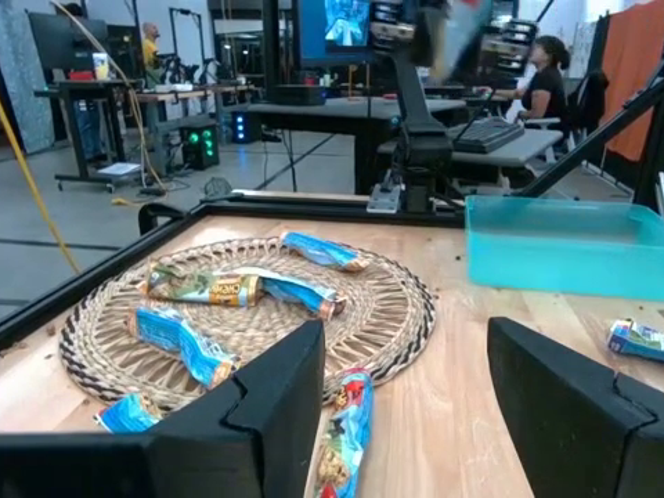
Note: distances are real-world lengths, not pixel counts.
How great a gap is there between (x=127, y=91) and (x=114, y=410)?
418.1 cm

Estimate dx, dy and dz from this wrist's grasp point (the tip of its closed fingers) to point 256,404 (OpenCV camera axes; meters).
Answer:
(-0.028, 0.002, -0.043)

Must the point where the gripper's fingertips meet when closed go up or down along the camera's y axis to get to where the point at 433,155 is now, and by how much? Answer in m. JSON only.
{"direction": "up", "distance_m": 0.167}

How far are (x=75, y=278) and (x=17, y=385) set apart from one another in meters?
0.17

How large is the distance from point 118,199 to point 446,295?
162.07 inches

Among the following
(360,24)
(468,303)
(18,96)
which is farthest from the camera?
(18,96)

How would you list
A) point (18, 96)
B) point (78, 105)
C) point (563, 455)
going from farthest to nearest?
point (18, 96) → point (78, 105) → point (563, 455)

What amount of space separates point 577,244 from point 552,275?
0.155ft

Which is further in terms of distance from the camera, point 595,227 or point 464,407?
point 595,227

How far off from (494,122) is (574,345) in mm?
1042

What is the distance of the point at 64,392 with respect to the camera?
1.211ft

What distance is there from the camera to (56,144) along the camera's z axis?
5.95 metres

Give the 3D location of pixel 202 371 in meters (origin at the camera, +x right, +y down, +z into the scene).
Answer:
(-0.101, 0.096, 0.358)

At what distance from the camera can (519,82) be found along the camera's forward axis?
0.50 metres

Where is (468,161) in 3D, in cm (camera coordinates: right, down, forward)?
(31.7, -20.4, 102.3)

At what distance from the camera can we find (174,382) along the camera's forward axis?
366mm

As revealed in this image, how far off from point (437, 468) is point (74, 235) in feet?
11.69

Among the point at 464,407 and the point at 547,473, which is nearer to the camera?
the point at 547,473

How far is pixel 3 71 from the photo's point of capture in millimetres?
4994

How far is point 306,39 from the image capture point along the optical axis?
115.0 cm

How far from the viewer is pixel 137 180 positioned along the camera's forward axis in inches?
182.14

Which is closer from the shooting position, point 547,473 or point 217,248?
point 547,473

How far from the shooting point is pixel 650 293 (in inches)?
19.02

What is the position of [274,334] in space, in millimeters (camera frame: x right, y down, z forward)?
(-53, 80, 425)

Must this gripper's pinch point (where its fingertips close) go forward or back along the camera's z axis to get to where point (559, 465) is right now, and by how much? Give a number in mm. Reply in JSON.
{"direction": "back", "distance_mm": 36}

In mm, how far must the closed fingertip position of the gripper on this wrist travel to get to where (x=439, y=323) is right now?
364

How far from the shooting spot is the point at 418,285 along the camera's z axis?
20.54 inches
